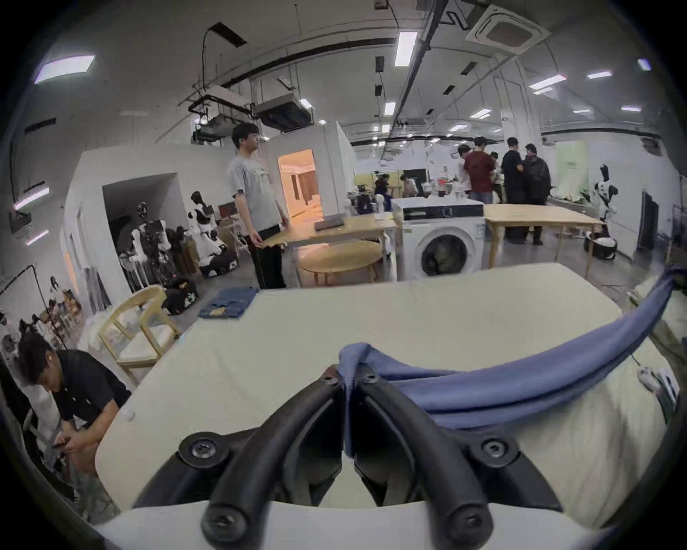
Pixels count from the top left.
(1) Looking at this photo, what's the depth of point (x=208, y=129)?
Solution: Approx. 135.4 inches.
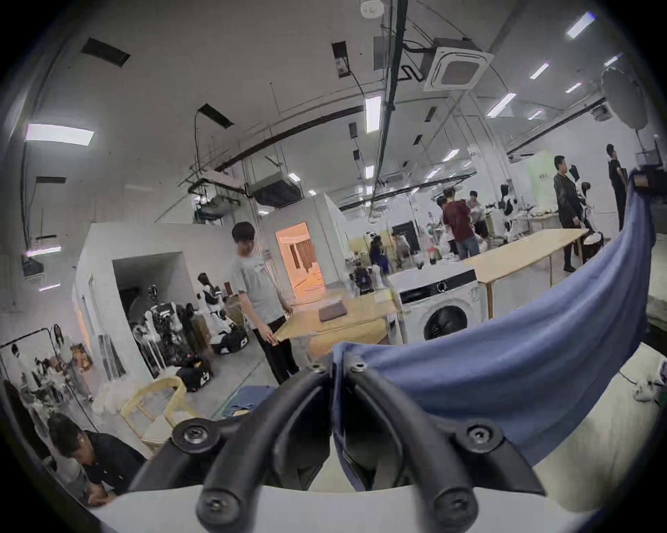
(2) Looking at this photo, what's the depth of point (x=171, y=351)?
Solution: Approx. 77.7 inches.
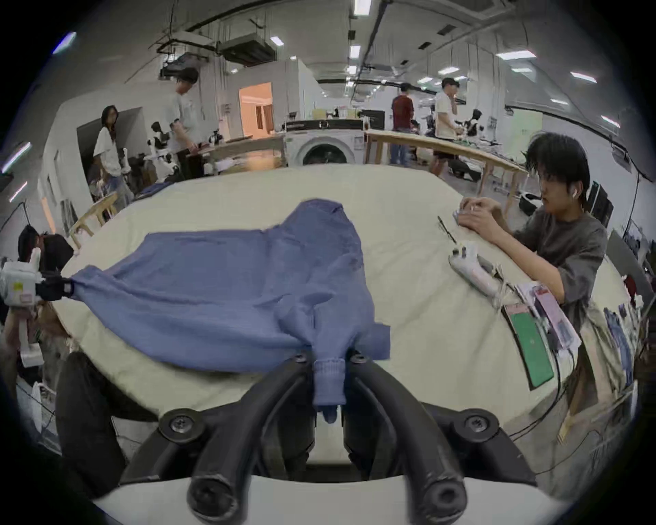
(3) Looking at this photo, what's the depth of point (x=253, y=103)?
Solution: Approx. 179.6 inches.
